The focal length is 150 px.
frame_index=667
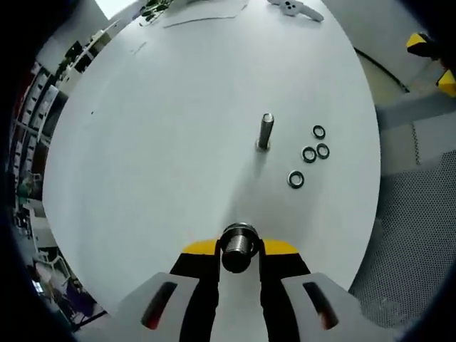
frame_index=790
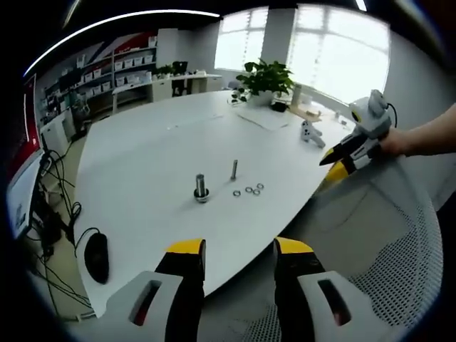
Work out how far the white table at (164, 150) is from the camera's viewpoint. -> 0.464 m
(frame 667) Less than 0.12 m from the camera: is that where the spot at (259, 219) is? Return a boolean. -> False
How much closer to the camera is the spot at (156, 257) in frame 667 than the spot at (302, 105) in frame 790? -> 1.112 m
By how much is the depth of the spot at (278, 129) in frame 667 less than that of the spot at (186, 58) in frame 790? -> 3.642 m
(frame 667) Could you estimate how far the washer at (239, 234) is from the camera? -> 0.120 m
